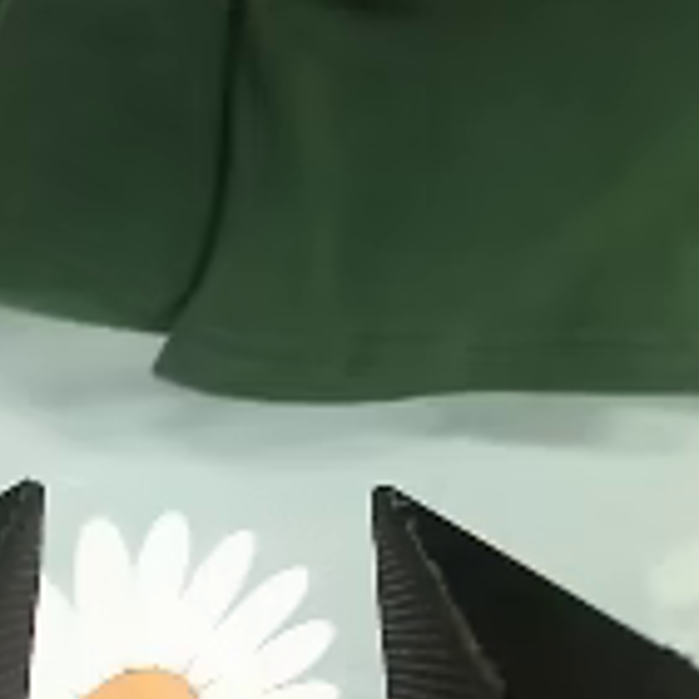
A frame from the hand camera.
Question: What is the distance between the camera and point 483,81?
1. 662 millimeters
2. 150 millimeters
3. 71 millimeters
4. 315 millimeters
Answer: 4. 315 millimeters

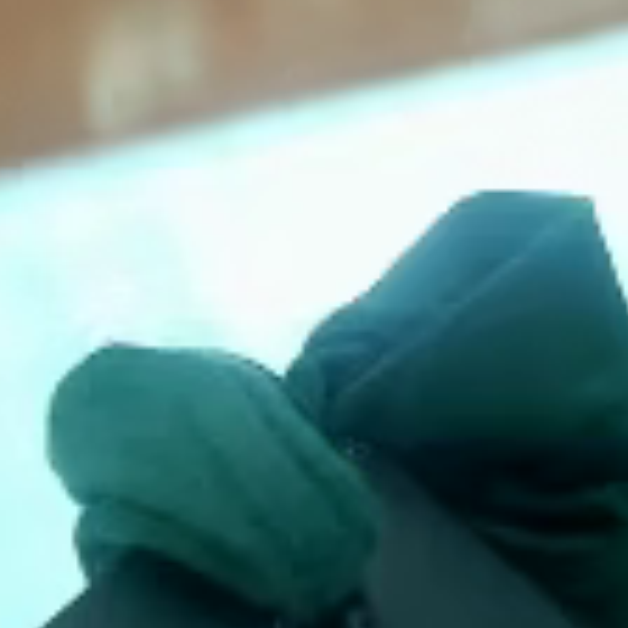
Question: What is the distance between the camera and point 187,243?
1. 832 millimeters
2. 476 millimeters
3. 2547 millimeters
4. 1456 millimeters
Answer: 1. 832 millimeters

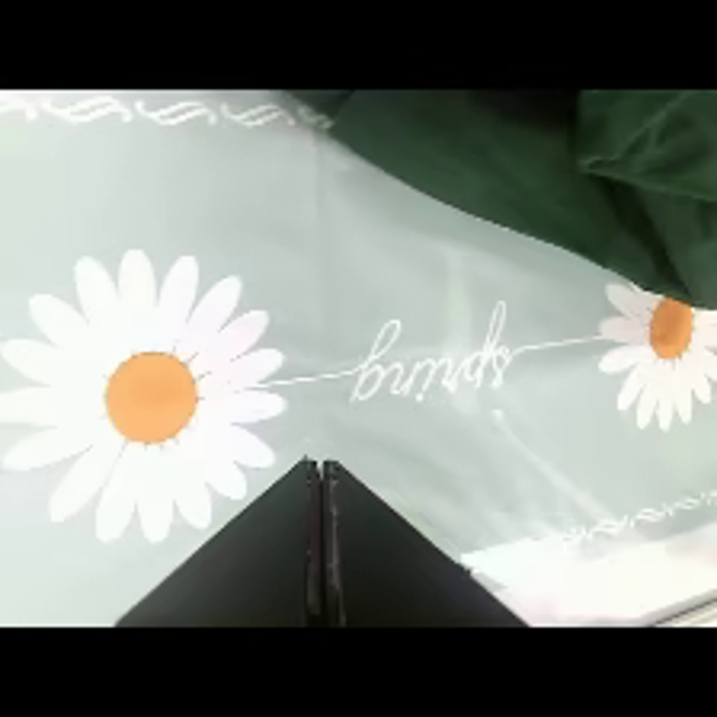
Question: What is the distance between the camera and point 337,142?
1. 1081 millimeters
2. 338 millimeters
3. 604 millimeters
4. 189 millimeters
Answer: 2. 338 millimeters

